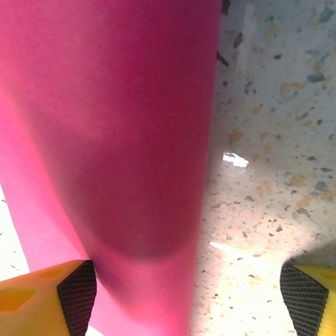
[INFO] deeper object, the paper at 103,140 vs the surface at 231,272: the surface at 231,272
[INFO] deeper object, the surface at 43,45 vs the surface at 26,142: the surface at 26,142
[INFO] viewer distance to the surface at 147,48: 0.050 metres
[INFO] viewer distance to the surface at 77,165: 0.072 metres
